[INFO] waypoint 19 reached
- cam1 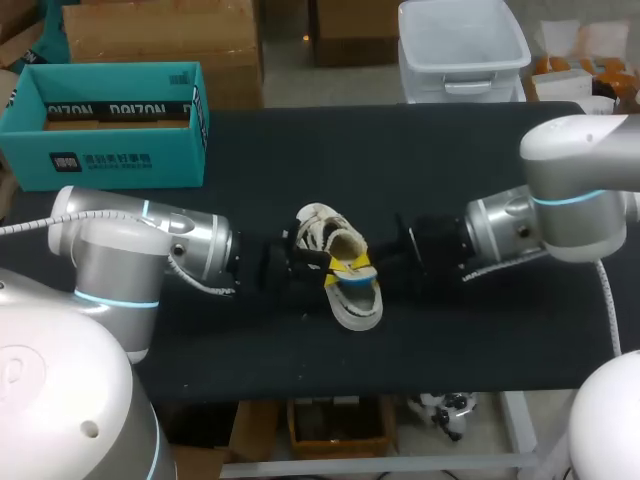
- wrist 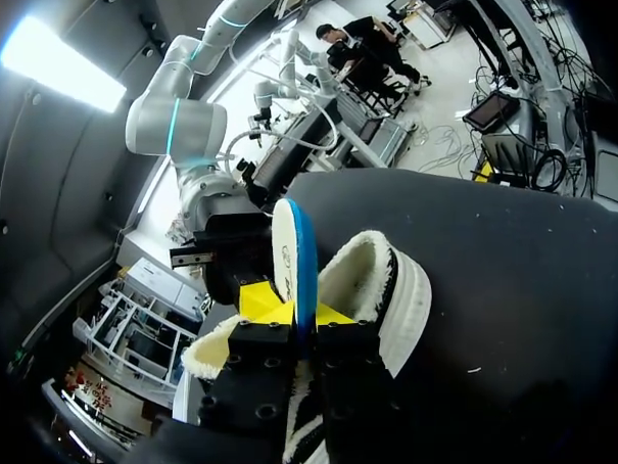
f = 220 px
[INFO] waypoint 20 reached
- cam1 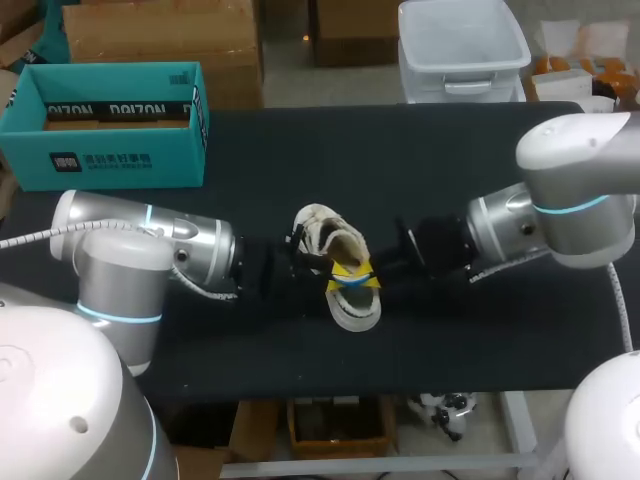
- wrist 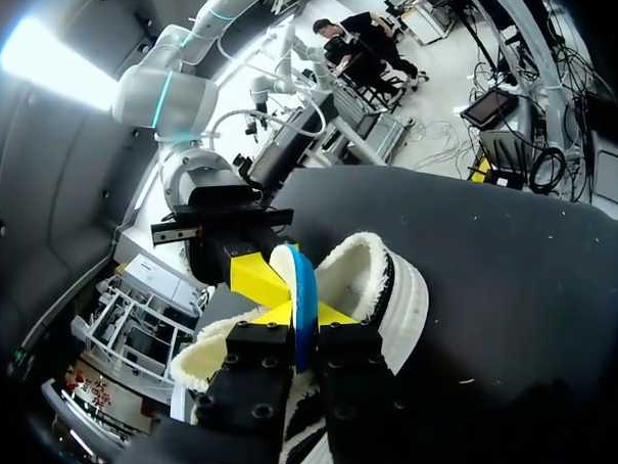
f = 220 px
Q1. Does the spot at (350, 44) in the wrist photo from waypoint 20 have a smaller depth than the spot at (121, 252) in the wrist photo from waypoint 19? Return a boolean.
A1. True

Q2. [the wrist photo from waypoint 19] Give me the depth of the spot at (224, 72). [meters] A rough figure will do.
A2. 3.5m

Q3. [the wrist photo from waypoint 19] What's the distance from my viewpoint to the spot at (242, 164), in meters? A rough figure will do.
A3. 3.5m

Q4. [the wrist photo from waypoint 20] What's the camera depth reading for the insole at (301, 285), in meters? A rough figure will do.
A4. 0.1m

